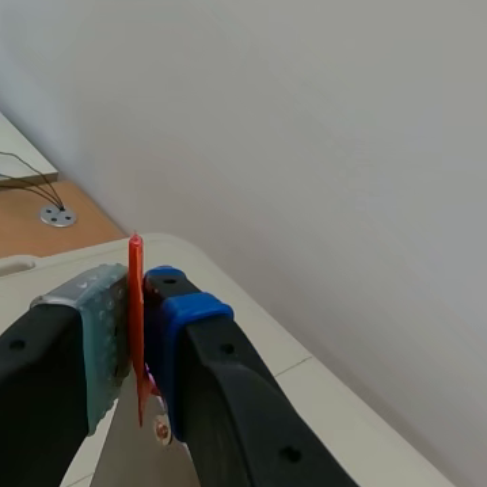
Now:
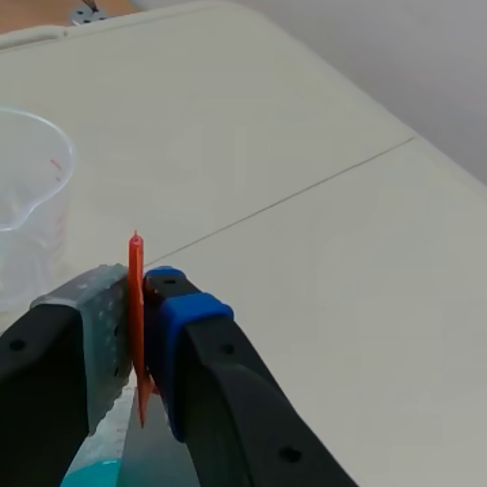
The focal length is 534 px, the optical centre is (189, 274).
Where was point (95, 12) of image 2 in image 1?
[62, 212]
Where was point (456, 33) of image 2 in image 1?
[345, 268]
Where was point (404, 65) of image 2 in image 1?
[310, 286]
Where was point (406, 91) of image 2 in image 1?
[312, 305]
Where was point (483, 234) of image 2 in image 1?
[361, 445]
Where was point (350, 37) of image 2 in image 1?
[268, 258]
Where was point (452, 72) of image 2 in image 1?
[345, 296]
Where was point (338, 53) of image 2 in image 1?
[259, 269]
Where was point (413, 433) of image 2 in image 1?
out of view
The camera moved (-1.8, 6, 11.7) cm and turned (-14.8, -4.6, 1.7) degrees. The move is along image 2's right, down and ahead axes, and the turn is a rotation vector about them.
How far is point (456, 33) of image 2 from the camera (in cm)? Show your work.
In image 1: (345, 268)
Lens distortion: too large to triangulate
Depth ≈ 55.7 cm
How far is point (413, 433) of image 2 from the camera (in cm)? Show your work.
In image 1: out of view, so can't triangulate
Depth ≈ 31.5 cm
